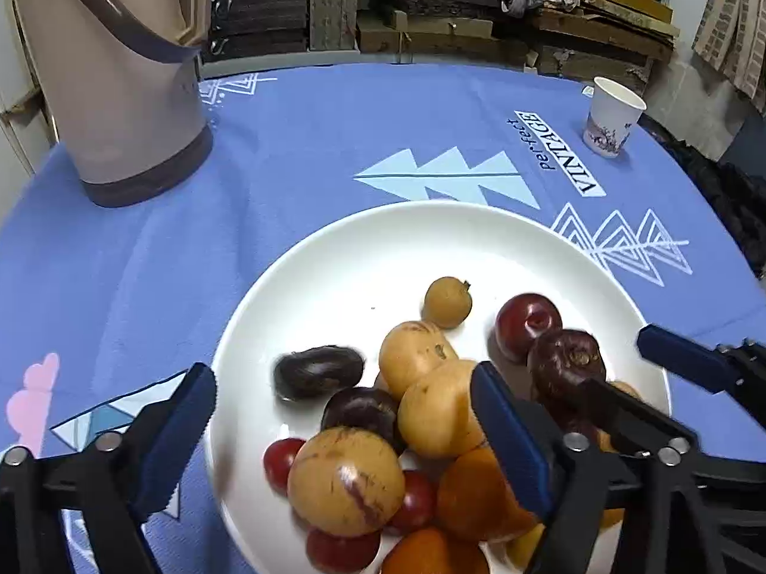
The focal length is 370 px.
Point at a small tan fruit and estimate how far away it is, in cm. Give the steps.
Position in the image: (447, 302)
Opposite edges: (424, 295), (470, 311)
Span in pixels = √((470 − 424)² + (311 − 295)²) = 49 px
Actual span ≈ 2.8 cm
Distance = focal length × actual span ÷ span in pixels = 370 × 2.8 ÷ 49 = 21.1 cm
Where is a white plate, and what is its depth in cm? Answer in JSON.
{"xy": [343, 244], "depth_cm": 22.4}
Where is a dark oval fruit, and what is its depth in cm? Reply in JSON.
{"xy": [319, 372], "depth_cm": 15.7}
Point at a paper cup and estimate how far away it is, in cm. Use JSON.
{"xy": [611, 119], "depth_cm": 31.5}
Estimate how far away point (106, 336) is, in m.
0.22
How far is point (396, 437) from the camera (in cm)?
14.1
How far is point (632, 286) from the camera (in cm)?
23.3
